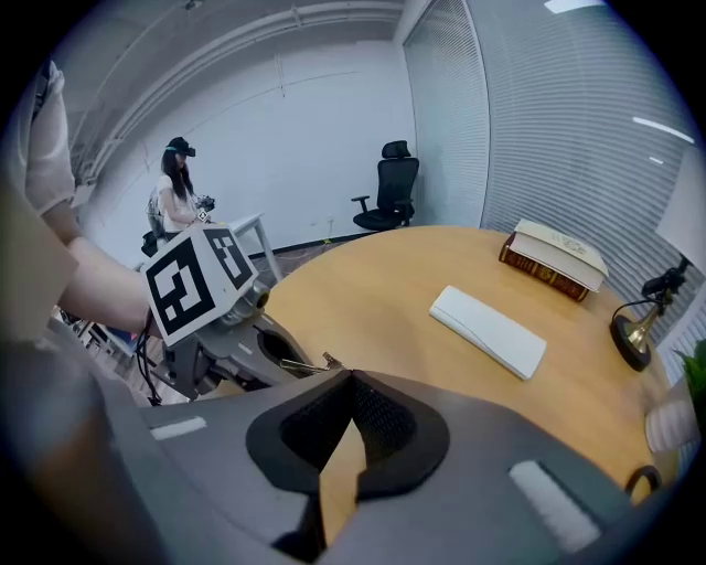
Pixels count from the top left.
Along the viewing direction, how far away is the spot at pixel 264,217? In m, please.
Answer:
2.080m from the camera.
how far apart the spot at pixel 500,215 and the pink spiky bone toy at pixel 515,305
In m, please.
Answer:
The camera can't see the pink spiky bone toy from here.
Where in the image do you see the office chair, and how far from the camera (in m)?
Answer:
388,200, 1.711m
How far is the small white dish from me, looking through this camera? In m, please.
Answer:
I can't spot any small white dish.
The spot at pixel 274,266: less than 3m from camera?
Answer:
yep
